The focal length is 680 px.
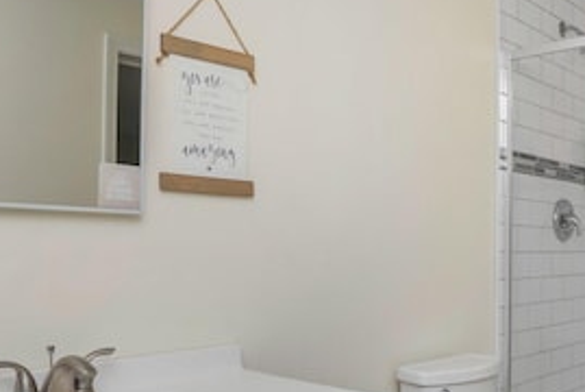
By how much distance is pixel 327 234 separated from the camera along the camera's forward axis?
1.98 meters

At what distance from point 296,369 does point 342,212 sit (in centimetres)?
48

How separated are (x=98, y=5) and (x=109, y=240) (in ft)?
1.66

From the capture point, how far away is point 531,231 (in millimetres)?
2723

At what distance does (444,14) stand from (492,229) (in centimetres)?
82

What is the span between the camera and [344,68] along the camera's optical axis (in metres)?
2.08

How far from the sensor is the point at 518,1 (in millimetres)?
2800

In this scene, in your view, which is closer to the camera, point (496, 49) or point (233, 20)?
point (233, 20)

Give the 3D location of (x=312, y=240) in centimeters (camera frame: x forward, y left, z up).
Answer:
(194, -6, -13)

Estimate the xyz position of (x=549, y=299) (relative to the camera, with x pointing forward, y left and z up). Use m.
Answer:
(2.76, -1.10, -0.44)

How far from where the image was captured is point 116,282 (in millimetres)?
1556

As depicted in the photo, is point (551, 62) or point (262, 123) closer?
point (262, 123)

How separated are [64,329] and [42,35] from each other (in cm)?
60

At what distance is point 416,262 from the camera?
7.37 feet

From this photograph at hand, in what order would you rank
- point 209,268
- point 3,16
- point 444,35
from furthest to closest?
1. point 444,35
2. point 209,268
3. point 3,16

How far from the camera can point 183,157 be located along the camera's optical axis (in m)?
1.69

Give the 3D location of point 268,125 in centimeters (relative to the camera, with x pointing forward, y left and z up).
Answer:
(187, 5, 18)

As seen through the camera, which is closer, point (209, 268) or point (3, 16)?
point (3, 16)

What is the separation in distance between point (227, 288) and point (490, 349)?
49.8 inches

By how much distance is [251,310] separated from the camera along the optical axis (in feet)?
5.85

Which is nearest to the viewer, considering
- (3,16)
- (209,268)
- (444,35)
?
(3,16)

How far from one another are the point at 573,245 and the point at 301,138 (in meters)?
1.56

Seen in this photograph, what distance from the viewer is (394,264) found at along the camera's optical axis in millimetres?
2168
